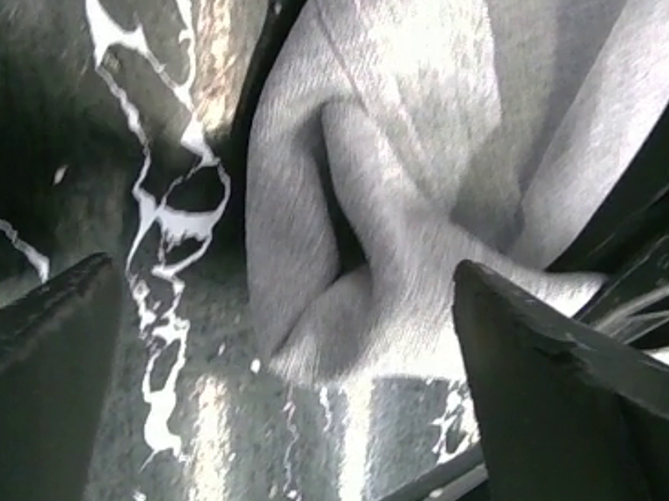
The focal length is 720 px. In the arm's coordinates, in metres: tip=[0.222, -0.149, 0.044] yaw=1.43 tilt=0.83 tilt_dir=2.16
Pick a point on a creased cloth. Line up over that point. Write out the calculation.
Creased cloth: at (487, 52)
Where the gripper would land: (196, 219)
Offset right in the image ≈ 0.100 m
Offset up in the image ≈ 0.033 m
Image right, in the arm's axes = (cos(yaw), sin(yaw)) = (cos(1.43), sin(1.43)) = (0.140, 0.990)
Image up, in the arm's axes = (-sin(yaw), cos(yaw)) = (-0.990, 0.140)
Move = offset right × image right + offset up × image up = 0.100 × (0.140, 0.990) + 0.033 × (-0.990, 0.140) = (-0.019, 0.104) m
Goal = tip + move = (0.222, -0.149) + (-0.019, 0.104) = (0.203, -0.045) m
Distance to move = √((-0.019)² + 0.104²) = 0.106 m
Already lined up (within 0.02 m)? 0.106 ≥ 0.02, so no
